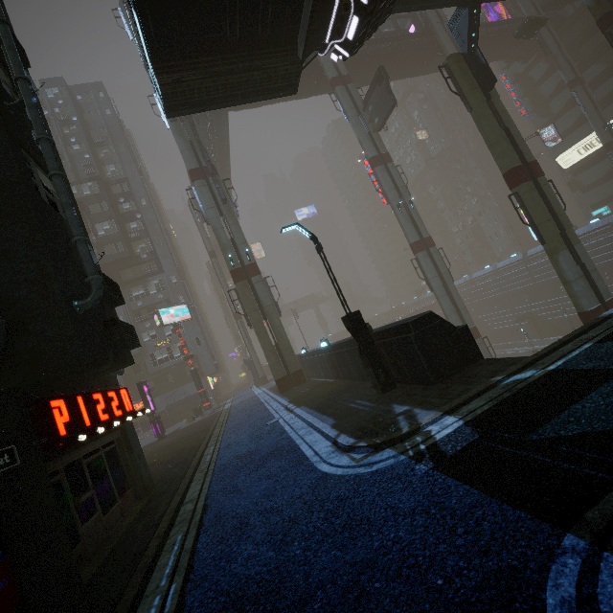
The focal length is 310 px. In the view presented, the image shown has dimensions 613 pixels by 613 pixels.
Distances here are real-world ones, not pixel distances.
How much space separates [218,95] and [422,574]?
15.8m

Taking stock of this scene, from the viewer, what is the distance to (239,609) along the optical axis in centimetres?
373

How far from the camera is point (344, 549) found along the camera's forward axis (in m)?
3.98

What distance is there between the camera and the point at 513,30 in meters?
40.1

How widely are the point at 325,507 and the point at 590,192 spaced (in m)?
63.8

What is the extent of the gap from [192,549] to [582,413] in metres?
7.01

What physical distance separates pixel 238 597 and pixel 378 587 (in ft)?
6.44

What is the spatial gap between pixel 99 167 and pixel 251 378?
43628 millimetres

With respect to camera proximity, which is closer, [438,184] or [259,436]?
[259,436]

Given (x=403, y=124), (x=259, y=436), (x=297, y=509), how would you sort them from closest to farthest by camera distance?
(x=297, y=509) → (x=259, y=436) → (x=403, y=124)

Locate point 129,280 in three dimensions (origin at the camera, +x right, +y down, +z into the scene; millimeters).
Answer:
(-23243, -3464, 40312)

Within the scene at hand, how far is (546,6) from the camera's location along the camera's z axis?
3906 centimetres

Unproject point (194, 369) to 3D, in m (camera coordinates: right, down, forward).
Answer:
(-11.66, 6.56, 32.03)

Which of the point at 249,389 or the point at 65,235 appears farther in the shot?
the point at 249,389

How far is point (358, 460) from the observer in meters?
6.34

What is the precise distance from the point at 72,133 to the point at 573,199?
10009 cm

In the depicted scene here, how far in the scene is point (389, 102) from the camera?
85.4ft

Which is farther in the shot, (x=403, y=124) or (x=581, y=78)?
(x=403, y=124)

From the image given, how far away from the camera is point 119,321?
299 inches

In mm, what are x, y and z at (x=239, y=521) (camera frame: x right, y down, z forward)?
(-1293, 4176, 5953)

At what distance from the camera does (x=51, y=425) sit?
6137mm

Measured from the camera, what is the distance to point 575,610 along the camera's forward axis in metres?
2.29

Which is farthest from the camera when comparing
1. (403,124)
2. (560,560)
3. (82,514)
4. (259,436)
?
(403,124)
